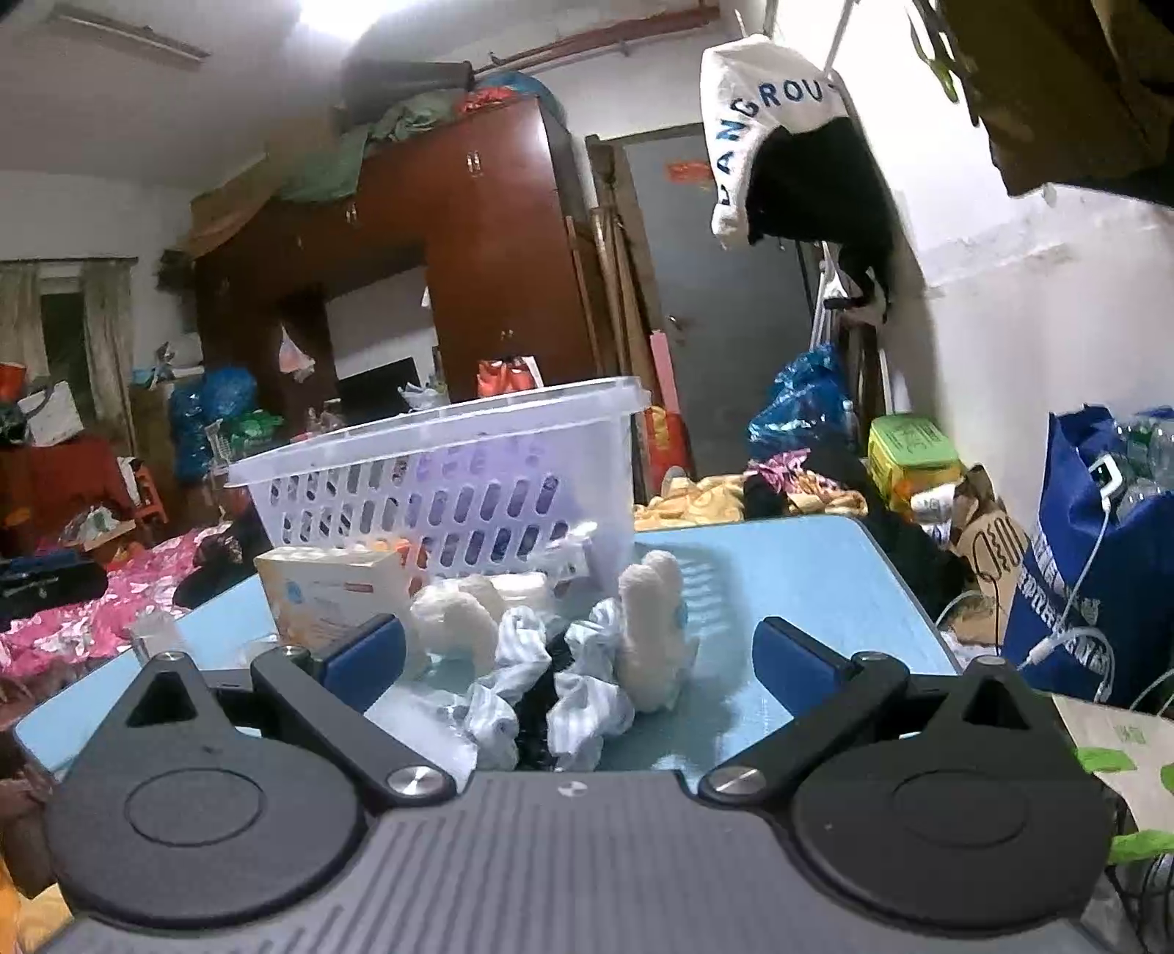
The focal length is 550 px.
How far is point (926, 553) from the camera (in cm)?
83.6
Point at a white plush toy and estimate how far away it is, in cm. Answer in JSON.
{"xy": [652, 623], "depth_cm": 21.0}
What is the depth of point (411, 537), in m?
0.319
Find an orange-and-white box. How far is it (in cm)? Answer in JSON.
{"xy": [329, 595], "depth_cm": 29.3}
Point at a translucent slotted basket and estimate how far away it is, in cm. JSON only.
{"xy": [441, 483], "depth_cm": 30.2}
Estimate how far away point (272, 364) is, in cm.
301.4
